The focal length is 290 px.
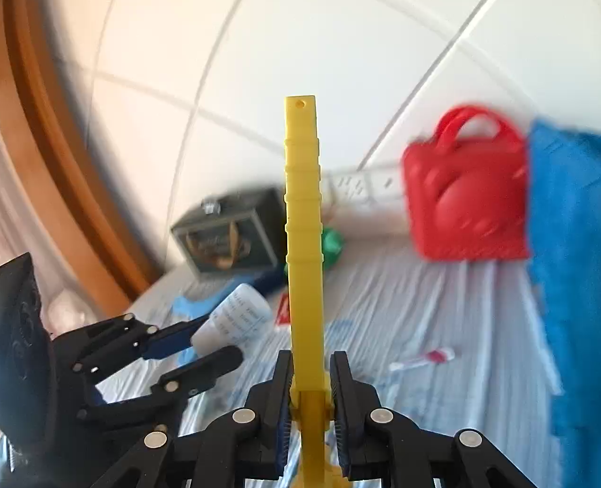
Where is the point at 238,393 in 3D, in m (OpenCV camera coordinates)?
(-0.106, 0.246, 0.434)

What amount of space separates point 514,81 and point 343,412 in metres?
0.649

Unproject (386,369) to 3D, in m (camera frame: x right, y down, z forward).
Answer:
(0.127, 0.184, 0.390)

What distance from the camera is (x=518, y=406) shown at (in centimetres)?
25.6

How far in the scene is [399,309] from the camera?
48.1 centimetres

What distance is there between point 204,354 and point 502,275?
52.6cm

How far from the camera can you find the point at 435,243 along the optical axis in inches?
19.79

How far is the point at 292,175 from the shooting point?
7.4 centimetres

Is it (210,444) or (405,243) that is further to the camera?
(405,243)

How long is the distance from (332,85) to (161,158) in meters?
0.497

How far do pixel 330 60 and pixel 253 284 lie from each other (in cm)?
50.9

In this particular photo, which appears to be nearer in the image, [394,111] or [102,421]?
[102,421]

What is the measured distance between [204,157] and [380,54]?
47.9 centimetres

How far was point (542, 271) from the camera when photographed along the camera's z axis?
28.2 cm

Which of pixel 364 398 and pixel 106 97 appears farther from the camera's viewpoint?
pixel 106 97

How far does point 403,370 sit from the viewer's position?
379 millimetres

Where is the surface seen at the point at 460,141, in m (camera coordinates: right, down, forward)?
(0.270, -0.185, 0.427)

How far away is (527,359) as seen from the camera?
0.303 m

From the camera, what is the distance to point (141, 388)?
50.4 centimetres

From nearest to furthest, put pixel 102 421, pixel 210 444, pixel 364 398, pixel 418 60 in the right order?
pixel 210 444, pixel 364 398, pixel 102 421, pixel 418 60

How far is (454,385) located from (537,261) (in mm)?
213

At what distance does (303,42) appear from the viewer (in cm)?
49.0

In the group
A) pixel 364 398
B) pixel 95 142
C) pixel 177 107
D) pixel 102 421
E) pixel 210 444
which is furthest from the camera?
pixel 95 142
